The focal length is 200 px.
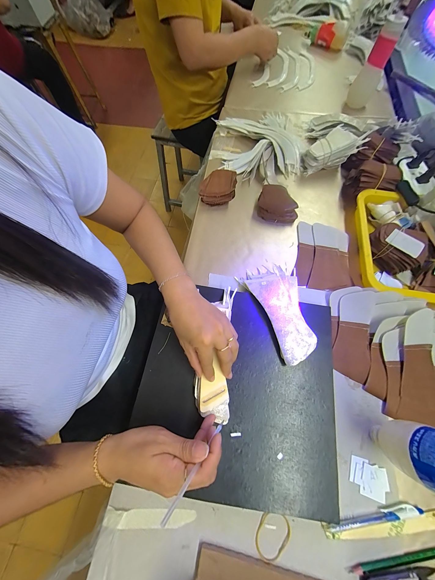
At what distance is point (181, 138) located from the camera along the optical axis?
90.4 centimetres

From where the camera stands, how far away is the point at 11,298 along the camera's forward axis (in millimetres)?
165

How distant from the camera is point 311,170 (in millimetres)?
518

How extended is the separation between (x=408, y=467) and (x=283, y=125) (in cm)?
74.1

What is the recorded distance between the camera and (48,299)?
0.611ft

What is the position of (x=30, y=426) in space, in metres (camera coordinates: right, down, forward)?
(-0.166, 0.121, 0.180)

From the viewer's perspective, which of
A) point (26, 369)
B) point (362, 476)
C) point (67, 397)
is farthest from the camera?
point (362, 476)

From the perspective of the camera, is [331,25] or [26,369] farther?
[331,25]

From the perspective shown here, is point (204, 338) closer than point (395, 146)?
Yes

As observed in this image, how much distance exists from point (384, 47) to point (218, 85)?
20.22 inches

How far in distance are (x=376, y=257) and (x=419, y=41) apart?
30.6cm

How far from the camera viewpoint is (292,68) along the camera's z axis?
2.408ft

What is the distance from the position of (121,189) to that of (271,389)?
0.389 metres

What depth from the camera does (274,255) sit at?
1.450ft

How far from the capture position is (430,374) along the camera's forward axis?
0.342 meters

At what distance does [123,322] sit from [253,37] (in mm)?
1010

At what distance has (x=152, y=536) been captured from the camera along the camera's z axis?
0.277 m

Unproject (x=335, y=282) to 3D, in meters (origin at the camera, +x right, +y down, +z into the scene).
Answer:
(0.241, -0.014, 0.417)

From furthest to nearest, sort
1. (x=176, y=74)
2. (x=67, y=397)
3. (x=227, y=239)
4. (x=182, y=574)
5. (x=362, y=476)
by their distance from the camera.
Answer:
1. (x=176, y=74)
2. (x=227, y=239)
3. (x=362, y=476)
4. (x=182, y=574)
5. (x=67, y=397)

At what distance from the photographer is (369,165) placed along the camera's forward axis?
1.461 feet

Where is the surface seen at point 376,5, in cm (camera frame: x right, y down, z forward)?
(55.1, -98.2, 70.0)

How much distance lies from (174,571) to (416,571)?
0.309 m

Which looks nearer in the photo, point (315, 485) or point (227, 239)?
point (315, 485)
